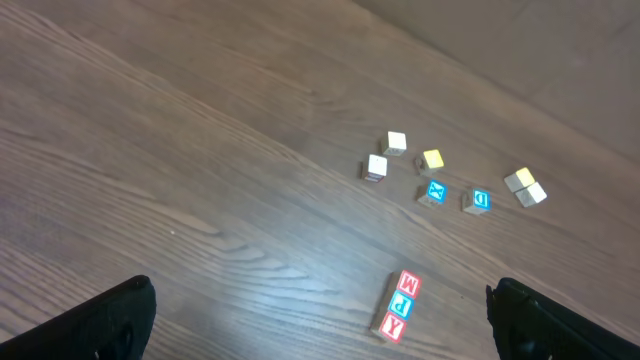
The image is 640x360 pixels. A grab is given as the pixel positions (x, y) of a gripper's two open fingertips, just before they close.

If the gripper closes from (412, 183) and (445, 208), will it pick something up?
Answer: Yes

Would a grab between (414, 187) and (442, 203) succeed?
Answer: Yes

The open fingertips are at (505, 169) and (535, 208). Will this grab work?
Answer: Yes

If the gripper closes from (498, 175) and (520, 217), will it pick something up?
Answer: No

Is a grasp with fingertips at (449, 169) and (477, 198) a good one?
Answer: No

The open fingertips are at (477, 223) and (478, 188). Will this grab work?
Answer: Yes

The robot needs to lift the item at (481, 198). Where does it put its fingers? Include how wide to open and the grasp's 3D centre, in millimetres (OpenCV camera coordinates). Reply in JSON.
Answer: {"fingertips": [[458, 188], [487, 217]], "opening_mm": 67, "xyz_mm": [256, 38, 548]}

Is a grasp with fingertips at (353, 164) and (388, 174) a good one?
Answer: Yes

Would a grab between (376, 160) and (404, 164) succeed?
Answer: No

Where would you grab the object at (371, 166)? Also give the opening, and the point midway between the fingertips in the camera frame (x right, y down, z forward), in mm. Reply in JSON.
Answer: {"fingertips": [[351, 169], [389, 174]], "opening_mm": 65, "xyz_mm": [79, -14, 520]}

